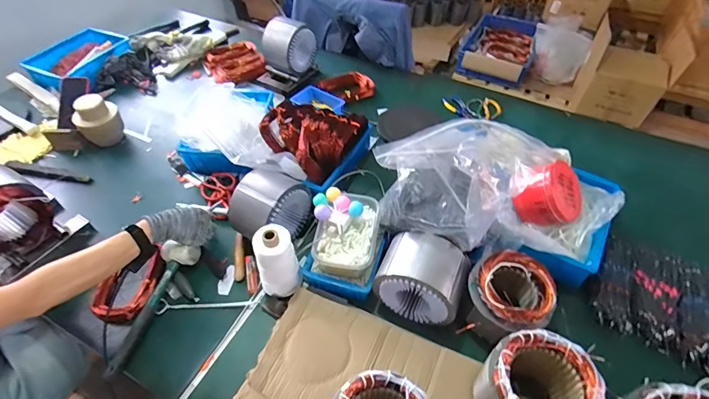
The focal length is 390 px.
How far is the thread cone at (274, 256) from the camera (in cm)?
73.6
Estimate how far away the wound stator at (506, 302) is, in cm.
71.0
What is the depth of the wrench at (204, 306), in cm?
78.2
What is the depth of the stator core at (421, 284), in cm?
73.3
